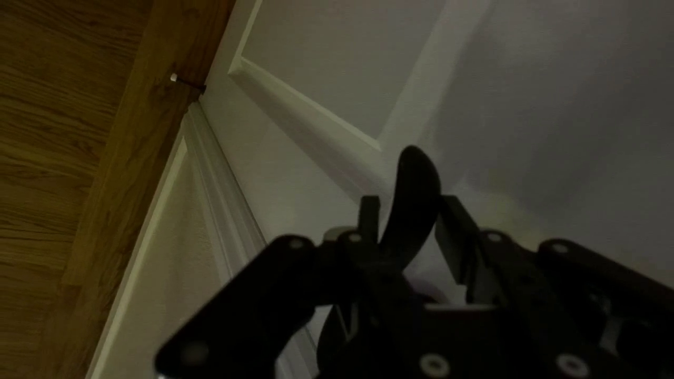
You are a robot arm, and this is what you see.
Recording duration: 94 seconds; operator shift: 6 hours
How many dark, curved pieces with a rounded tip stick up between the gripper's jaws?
There is one.

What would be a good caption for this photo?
A black gripper in front of white panelling beside a brown wooden surface in dim light.

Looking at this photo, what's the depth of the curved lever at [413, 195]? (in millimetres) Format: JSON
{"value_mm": 164}

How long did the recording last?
The recording lasted 94 seconds.

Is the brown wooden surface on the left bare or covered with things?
The wooden surface is mostly bare.

